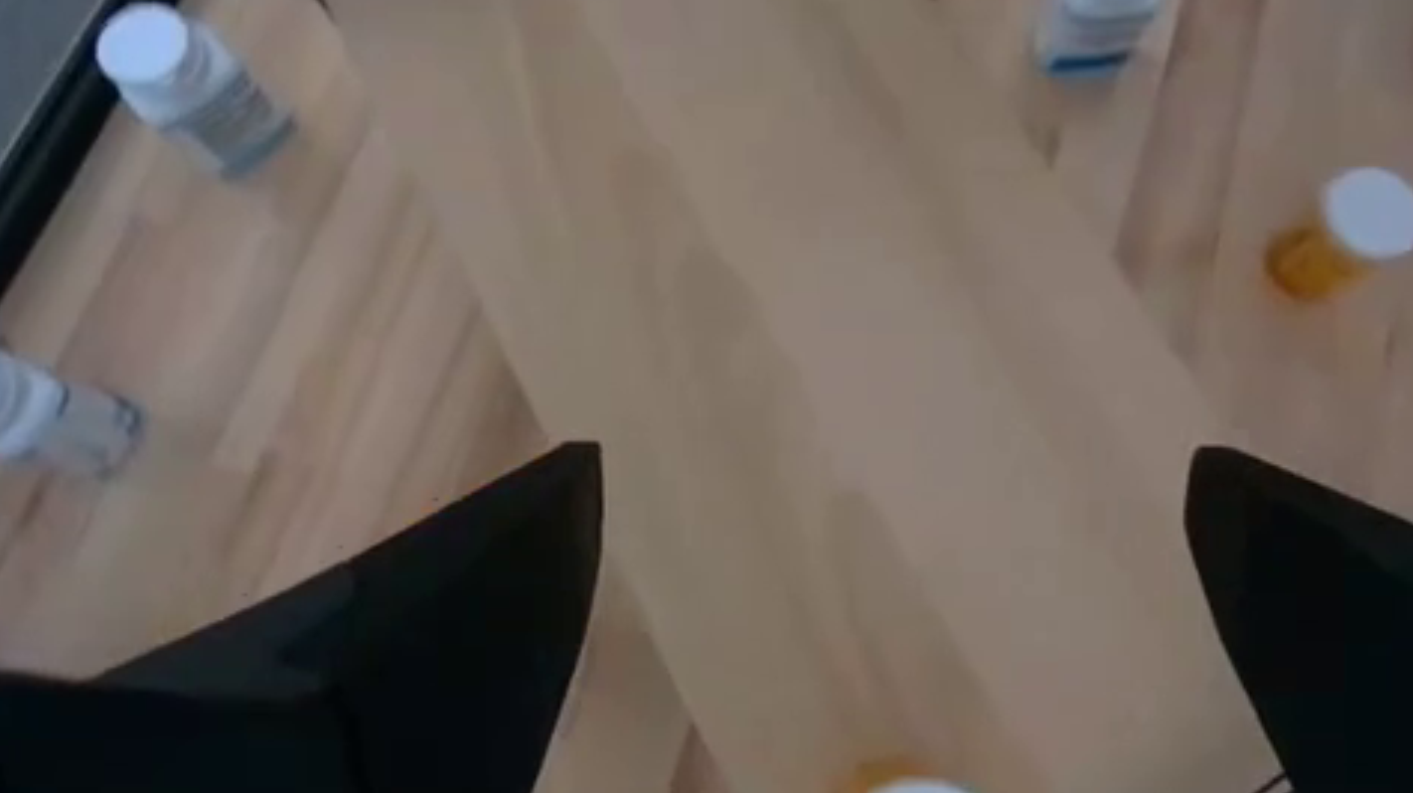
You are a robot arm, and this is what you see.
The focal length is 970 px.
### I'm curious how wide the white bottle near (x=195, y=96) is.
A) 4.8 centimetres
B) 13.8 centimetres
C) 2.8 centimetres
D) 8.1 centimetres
A)

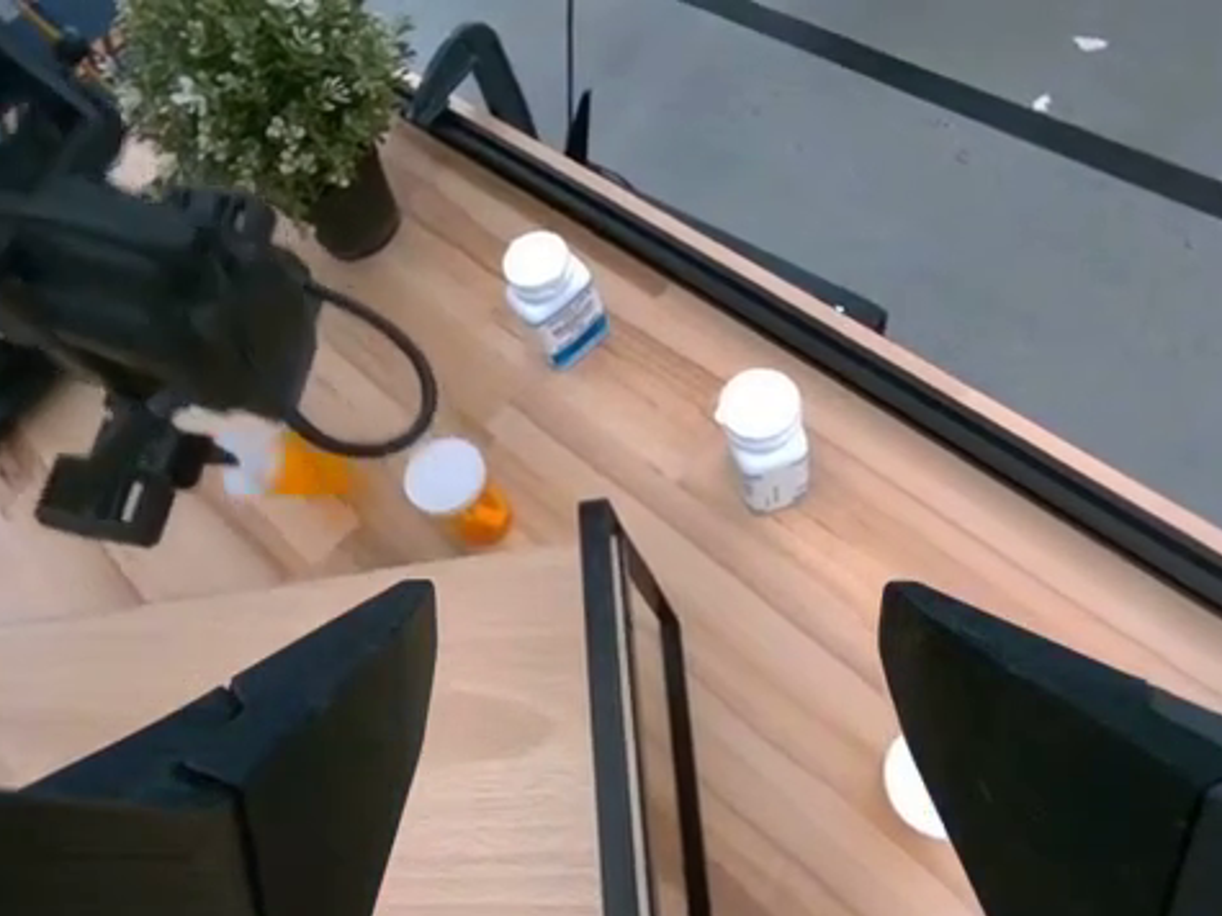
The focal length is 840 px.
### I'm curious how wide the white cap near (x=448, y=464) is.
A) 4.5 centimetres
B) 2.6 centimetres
A)

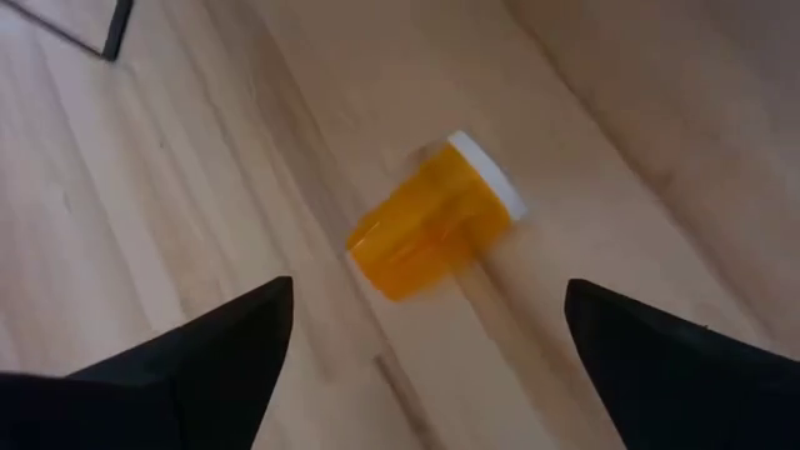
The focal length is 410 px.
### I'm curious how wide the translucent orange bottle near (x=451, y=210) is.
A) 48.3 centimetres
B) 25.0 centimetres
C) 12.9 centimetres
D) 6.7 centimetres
D)

